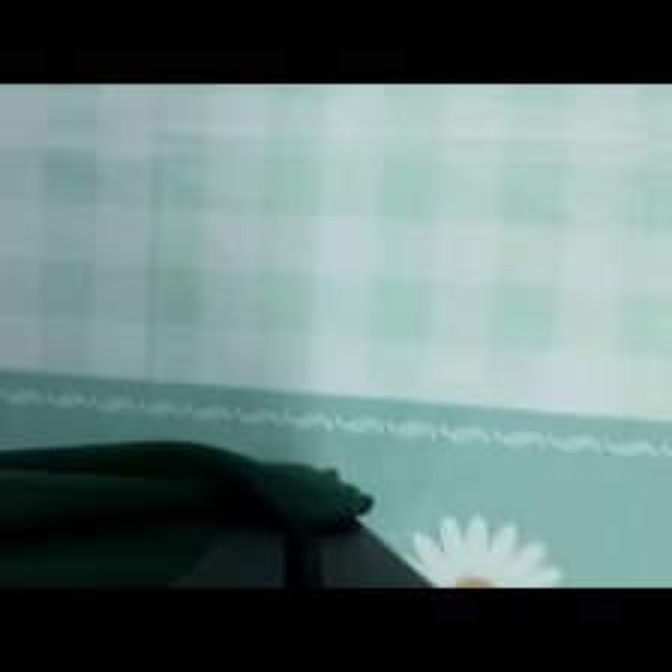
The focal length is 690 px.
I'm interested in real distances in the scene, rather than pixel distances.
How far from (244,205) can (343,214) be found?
71 mm

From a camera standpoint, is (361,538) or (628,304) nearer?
(361,538)

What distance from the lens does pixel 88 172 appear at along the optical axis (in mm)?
503

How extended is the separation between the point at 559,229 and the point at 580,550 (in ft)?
0.730

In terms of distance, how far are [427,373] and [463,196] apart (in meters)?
0.126

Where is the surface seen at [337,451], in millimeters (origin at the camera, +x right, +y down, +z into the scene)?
(33, 56, 493)

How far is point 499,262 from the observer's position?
1.566 ft

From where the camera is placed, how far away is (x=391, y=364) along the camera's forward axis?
1.598 ft

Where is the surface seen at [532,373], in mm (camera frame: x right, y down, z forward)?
(167, 0, 477)

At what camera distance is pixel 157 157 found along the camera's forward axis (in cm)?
49.8

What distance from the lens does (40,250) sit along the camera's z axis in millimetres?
509

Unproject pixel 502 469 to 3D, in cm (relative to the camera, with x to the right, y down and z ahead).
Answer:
(14.7, 6.7, 48.0)

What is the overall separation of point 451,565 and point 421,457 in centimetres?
8.0

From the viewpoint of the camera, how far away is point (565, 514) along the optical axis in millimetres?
477

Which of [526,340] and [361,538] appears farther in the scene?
[526,340]

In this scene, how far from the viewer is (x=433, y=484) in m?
0.486

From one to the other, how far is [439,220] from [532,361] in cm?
11.8

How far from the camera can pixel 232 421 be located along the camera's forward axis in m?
0.502

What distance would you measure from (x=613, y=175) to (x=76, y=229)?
379 millimetres

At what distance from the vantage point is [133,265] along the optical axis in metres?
0.503

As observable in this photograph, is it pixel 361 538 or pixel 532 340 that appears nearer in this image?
pixel 361 538
